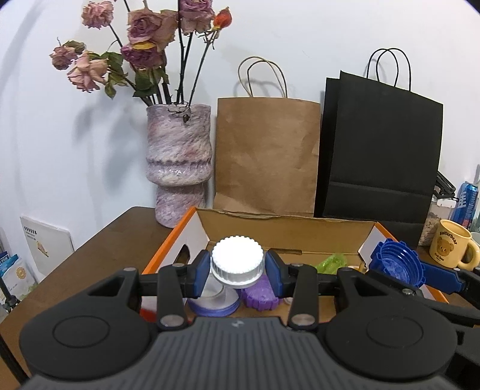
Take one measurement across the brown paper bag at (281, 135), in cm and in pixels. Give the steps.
Real size ~ 20.1 cm
Edges: (216, 132), (319, 138)
Size in pixels = sqrt((319 - 216)**2 + (138 - 132)**2) = 103 px
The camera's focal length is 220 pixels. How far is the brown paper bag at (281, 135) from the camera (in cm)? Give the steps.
Distance from the camera = focal length * real size / size in pixels = 220 * 20.1 / 103 = 42.9 cm
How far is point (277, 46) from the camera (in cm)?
38.9
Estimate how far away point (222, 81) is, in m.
0.432
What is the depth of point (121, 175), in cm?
53.6
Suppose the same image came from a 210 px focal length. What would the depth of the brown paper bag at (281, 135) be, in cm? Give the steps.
Distance from the camera = focal length * real size / size in pixels = 210 * 20.1 / 103 = 41.0 cm
